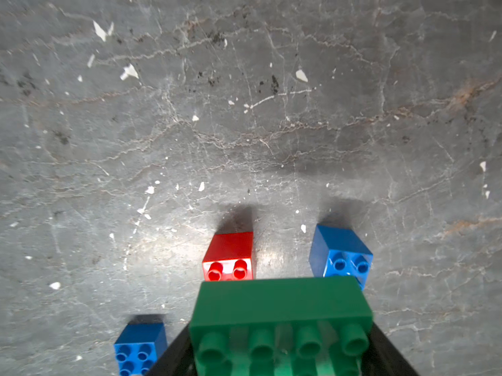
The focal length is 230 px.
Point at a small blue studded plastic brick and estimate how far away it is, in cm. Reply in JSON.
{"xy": [140, 345], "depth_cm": 18.3}
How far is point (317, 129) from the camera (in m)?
0.164
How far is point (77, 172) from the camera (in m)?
0.160
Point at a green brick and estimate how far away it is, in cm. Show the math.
Location: (272, 329)
Endpoints: (191, 338), (368, 331)
Size in pixels = sqrt((368 - 191)^2 + (338 - 331)^2) = 177 px
Real size: about 6.0 cm
Distance from the camera = focal length * real size / size in pixels = 230 * 6.0 / 177 = 7.8 cm
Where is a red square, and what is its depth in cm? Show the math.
Location: (227, 264)
Endpoints: (204, 257), (251, 255)
Size in pixels = sqrt((251 - 204)^2 + (257 - 255)^2) = 47 px
Real size: about 3.1 cm
Distance from the camera = focal length * real size / size in pixels = 230 * 3.1 / 47 = 15.2 cm
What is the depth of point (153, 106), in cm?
15.2
